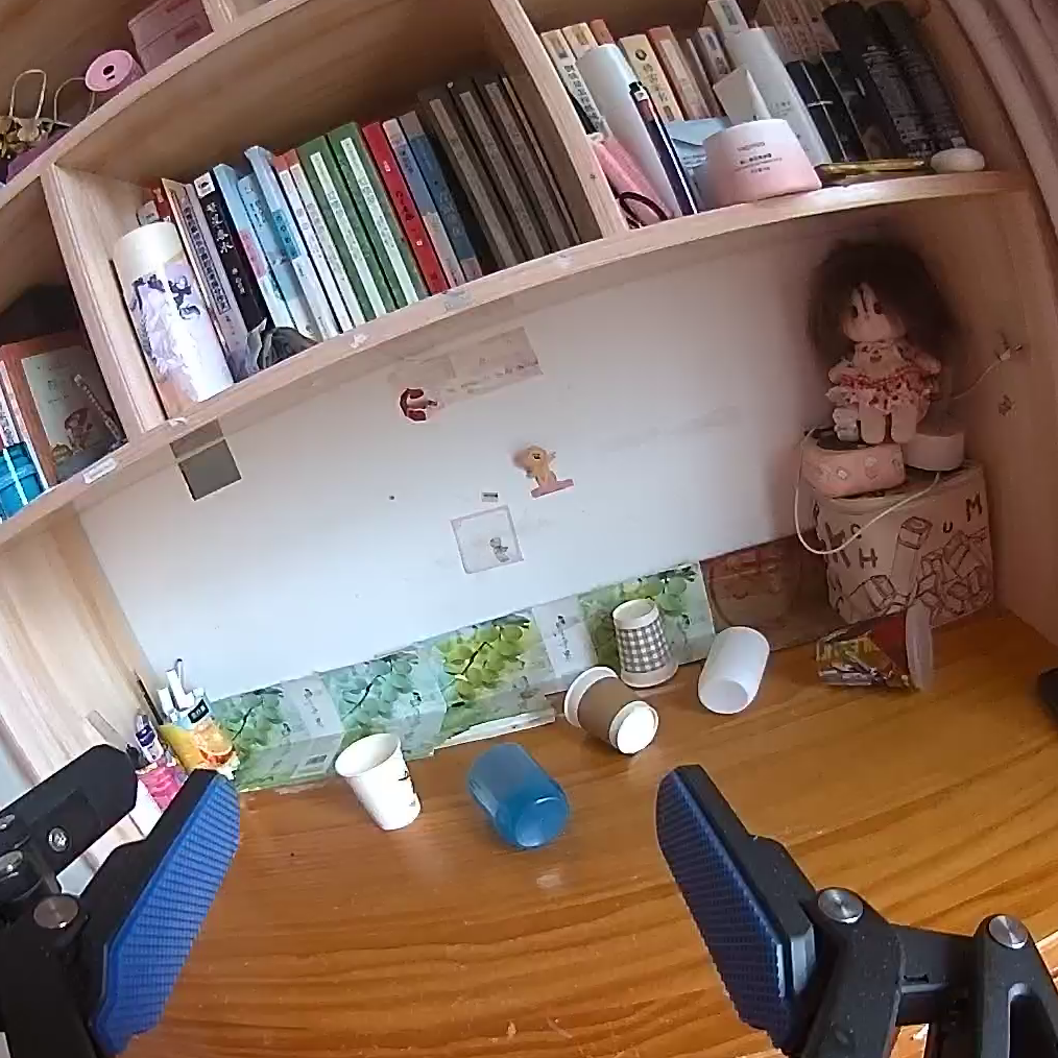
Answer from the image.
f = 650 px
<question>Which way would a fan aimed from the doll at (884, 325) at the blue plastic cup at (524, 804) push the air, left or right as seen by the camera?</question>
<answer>Left</answer>
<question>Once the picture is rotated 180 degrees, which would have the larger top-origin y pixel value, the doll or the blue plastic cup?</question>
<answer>The doll</answer>
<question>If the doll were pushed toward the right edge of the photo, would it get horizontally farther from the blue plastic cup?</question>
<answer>Yes</answer>
